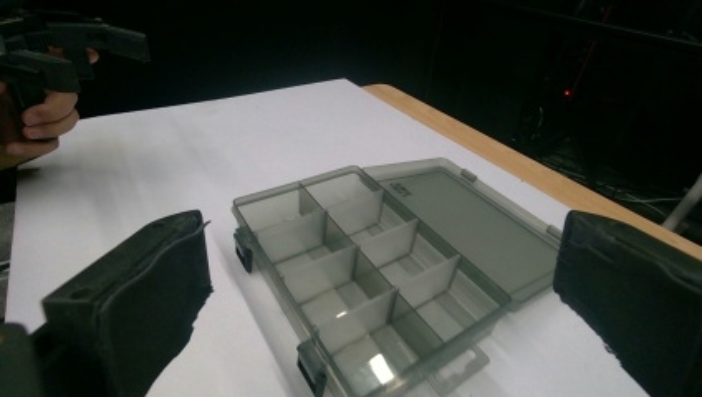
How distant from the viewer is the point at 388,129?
1.773ft

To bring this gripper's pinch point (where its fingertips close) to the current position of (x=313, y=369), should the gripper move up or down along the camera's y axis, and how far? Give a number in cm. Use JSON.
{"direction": "down", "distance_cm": 9.3}

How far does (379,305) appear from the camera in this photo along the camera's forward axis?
0.241 metres

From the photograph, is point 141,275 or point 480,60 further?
point 480,60

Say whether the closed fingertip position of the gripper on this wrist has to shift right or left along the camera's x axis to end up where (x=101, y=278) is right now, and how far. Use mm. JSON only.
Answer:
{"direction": "left", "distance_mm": 49}

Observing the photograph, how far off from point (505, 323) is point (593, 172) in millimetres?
1669

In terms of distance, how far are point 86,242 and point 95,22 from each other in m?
0.209

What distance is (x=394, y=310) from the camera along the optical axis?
251mm

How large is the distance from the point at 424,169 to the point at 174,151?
30.7 centimetres

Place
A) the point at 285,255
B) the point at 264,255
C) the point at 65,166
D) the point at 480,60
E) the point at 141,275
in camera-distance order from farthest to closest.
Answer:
the point at 480,60 → the point at 65,166 → the point at 285,255 → the point at 264,255 → the point at 141,275

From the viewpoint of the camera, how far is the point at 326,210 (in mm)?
305

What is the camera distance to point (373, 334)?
25.8cm

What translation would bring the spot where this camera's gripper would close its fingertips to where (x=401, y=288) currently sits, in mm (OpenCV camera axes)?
(26, 56, 136)

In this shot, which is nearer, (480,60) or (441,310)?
(441,310)

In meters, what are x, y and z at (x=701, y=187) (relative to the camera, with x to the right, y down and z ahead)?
(1.158, -0.035, 1.182)

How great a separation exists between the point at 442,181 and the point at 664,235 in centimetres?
25.9

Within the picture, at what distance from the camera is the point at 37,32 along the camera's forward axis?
310 millimetres

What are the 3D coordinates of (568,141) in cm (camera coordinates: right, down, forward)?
(108.2, -28.2, 177.4)

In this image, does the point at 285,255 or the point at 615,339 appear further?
the point at 285,255

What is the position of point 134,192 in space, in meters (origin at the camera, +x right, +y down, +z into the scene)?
(-0.224, -0.006, 0.372)

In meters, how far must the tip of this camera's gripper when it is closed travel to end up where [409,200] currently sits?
0.269

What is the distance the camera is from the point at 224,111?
54.3 cm

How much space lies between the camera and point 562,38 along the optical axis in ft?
5.163

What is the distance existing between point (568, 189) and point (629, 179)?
1488 mm

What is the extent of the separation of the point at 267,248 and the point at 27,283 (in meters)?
0.183

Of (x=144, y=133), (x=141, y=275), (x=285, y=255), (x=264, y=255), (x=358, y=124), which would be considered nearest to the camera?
(x=141, y=275)

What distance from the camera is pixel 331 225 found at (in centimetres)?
30.2
